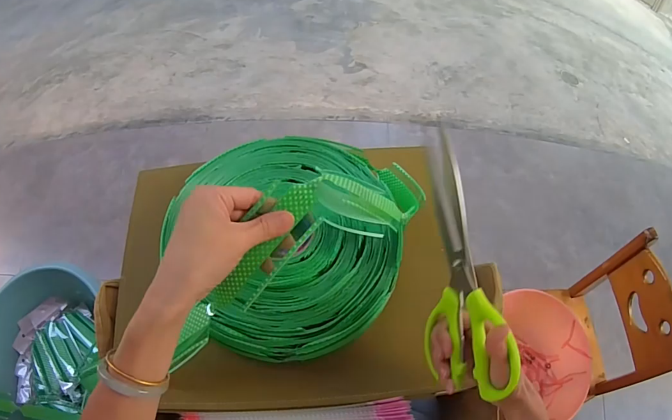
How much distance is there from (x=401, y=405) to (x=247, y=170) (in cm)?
33.3

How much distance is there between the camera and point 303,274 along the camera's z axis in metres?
0.41

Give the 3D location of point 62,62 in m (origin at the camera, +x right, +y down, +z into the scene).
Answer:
(-1.385, -0.835, 1.580)

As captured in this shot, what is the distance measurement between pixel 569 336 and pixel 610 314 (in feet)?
1.78

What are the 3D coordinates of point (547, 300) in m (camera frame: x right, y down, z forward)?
(0.389, 0.152, 0.628)

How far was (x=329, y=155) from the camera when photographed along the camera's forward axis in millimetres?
501

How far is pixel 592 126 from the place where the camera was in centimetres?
144.1

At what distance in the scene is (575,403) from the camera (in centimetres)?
50.5

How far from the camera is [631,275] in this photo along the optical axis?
1.784 feet

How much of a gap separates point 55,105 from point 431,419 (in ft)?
6.01

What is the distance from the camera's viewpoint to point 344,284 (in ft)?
1.33

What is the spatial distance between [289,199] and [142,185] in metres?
0.34

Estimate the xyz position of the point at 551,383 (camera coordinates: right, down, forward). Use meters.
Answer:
(0.403, 0.301, 0.588)

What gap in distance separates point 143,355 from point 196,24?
180.8 cm

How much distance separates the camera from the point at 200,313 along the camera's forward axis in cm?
33.0

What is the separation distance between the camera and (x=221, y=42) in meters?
1.57

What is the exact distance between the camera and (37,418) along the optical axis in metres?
0.45
